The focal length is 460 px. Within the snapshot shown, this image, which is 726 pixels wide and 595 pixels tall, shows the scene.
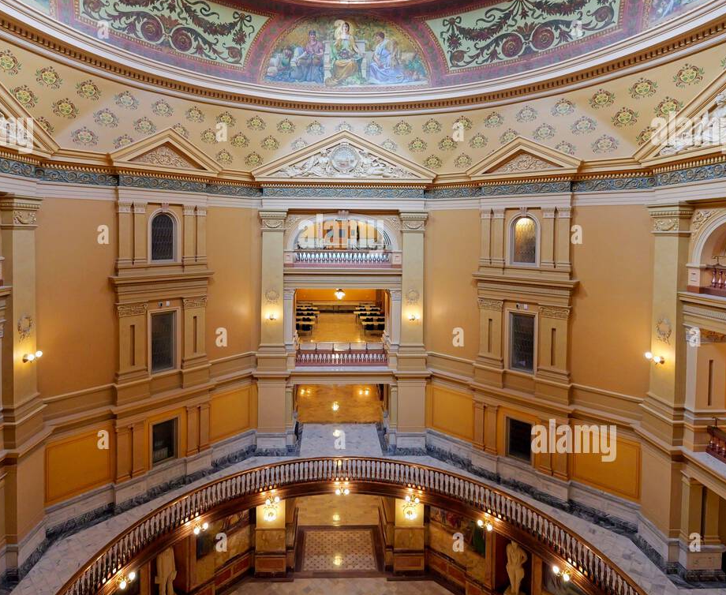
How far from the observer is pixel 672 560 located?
11.5m

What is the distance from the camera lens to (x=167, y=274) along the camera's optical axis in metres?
13.1

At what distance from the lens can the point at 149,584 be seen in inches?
484

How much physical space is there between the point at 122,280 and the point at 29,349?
108 inches

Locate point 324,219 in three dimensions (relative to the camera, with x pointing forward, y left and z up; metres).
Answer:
(15.78, 1.38, 2.77)

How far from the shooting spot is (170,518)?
1207 centimetres

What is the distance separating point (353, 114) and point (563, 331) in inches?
380

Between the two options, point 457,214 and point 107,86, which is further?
point 457,214

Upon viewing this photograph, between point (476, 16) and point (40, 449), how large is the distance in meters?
17.5

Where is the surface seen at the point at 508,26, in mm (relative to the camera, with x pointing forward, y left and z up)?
(13794, -4455, 8389)

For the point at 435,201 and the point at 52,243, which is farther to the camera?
the point at 435,201

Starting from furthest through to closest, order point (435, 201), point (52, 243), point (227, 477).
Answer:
point (435, 201) → point (227, 477) → point (52, 243)

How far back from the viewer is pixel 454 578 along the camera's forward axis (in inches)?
572

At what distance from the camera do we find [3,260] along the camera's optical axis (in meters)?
10.0

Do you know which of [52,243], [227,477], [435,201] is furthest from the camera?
[435,201]

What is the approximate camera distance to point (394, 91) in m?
15.2

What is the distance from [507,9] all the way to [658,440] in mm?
12789

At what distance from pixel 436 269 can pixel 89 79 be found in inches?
461

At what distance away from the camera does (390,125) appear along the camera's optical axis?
15.4 m

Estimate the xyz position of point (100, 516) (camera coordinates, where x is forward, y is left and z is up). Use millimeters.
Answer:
(12454, 7196, -5937)

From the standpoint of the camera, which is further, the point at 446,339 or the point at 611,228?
the point at 446,339

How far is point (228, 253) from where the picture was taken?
14.8m

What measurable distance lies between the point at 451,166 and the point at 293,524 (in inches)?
513
